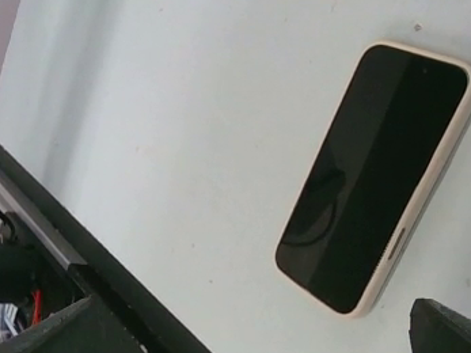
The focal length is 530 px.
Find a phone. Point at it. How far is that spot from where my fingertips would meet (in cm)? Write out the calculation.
Where the fingertips would meet: at (256, 306), depth ~ 14.9 cm
Phone: at (378, 177), depth ~ 29.3 cm
Forward = object depth - fingertip depth = 29.3 - 14.9 = 14.4 cm
Right of the fingertips ~ 6.6 cm
Down from the fingertips ~ -5.5 cm
Distance = sqrt(forward**2 + right**2 + down**2) = sqrt(14.4**2 + 6.6**2 + (-5.5)**2) = 16.8 cm
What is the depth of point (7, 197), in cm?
64.4
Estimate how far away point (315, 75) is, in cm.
34.2
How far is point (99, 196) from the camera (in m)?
0.509
